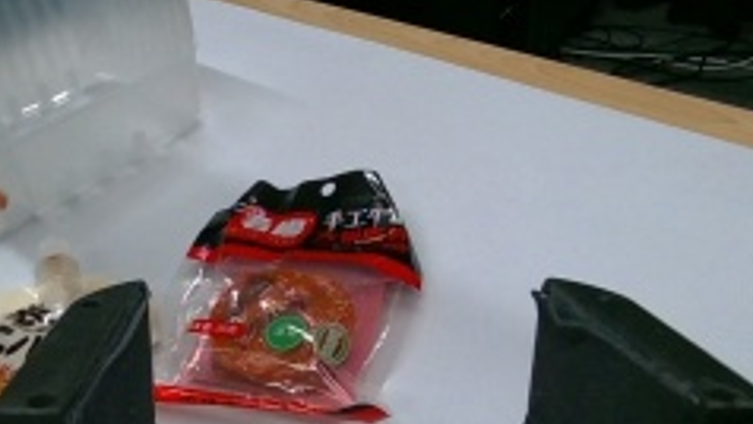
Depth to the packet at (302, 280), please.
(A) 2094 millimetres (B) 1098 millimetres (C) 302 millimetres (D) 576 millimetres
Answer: C
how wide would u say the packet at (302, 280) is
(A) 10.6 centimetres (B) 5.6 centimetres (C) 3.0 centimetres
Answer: A
